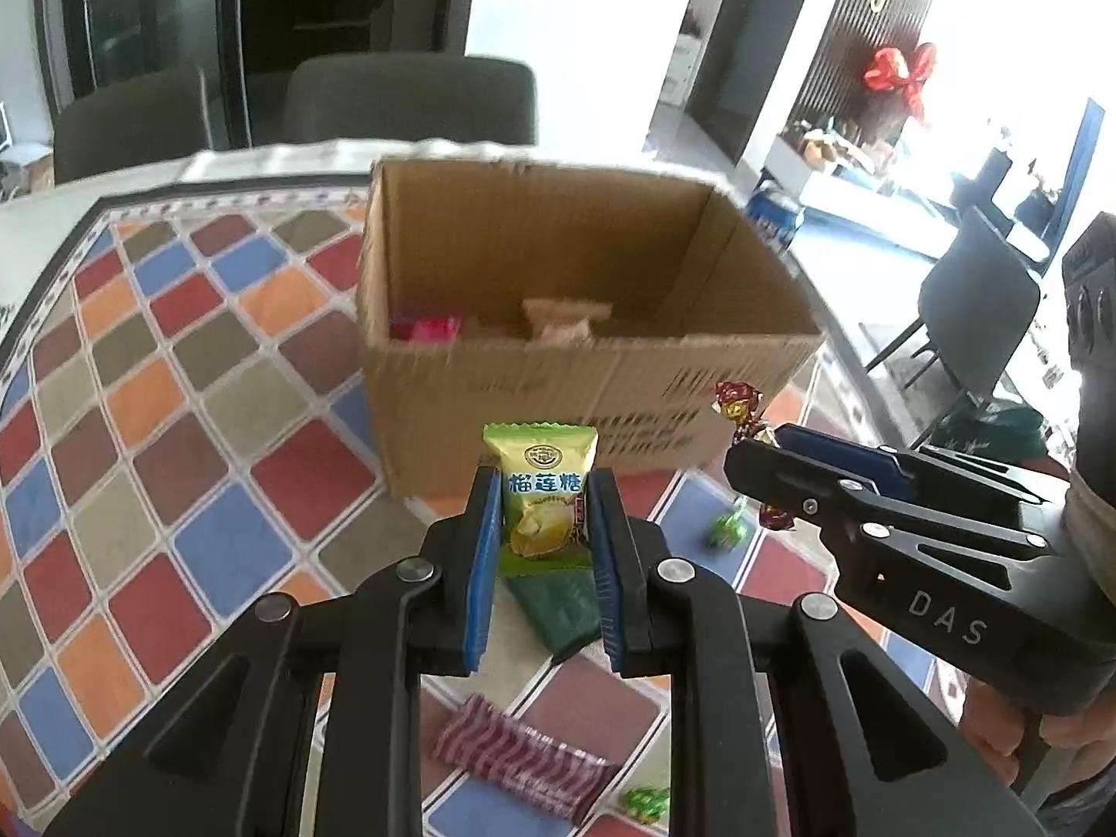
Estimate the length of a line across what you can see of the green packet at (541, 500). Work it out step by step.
Physical size ≈ 3.9 cm
Edge pixels: (539, 423), (544, 571)
Size in pixels = sqrt((544 - 539)^2 + (571 - 423)^2) = 148 px
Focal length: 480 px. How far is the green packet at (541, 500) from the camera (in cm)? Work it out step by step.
Distance = focal length * physical size / size in pixels = 480 * 3.9 / 148 = 12.6 cm
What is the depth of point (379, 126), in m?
0.569
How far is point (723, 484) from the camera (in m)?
0.326
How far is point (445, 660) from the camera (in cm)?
6.5
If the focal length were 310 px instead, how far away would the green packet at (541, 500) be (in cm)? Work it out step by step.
Distance = focal length * physical size / size in pixels = 310 * 3.9 / 148 = 8.2 cm
